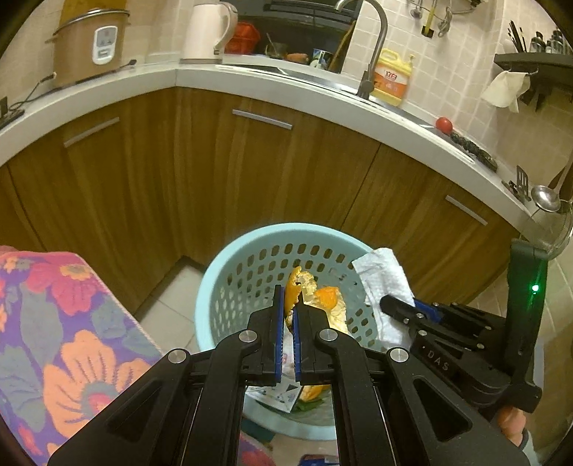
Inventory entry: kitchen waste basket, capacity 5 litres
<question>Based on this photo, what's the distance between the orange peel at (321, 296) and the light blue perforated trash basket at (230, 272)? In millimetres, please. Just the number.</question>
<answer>153</answer>
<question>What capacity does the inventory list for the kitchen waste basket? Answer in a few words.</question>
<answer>5 litres</answer>
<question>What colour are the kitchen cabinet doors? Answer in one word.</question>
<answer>Brown</answer>
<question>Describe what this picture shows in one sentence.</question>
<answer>Black gripper fingers reach over a perforated basket holding peels and other scraps on a kitchen floor, with cabinets and a countertop behind it.</answer>
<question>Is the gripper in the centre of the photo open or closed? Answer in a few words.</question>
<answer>Nearly closed</answer>
